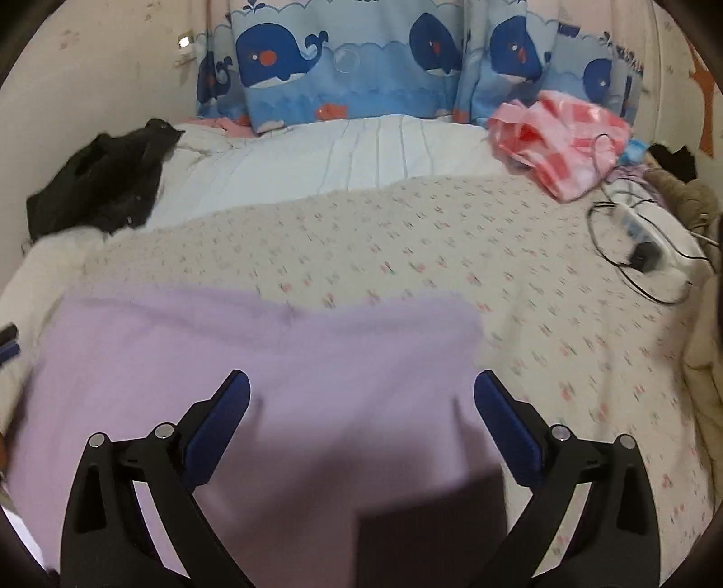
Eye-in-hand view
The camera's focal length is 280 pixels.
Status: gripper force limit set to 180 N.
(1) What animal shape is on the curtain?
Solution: A whale shape
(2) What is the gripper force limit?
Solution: The gripper force limit is 180 N.
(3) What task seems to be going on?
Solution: A piece of fabric on a bed seems to be being handled, perhaps to fold it.
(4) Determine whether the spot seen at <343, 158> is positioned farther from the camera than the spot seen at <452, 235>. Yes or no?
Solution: Yes
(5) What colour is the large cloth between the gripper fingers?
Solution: The large cloth is light purple.
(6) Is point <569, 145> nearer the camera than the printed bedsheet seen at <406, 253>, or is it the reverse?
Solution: The printed bedsheet seen at <406, 253>
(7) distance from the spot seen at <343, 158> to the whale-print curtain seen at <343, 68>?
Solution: 0.384 metres
